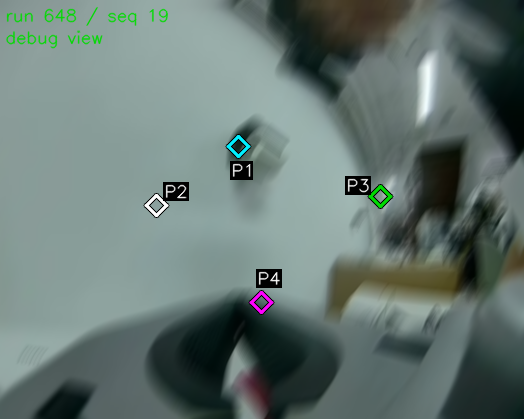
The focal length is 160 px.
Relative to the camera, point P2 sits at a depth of 28.7 cm.
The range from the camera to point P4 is 9.6 cm.
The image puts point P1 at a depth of 47.4 cm.
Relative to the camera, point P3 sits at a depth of 484.7 cm.
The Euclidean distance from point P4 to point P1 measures 46.5 cm.
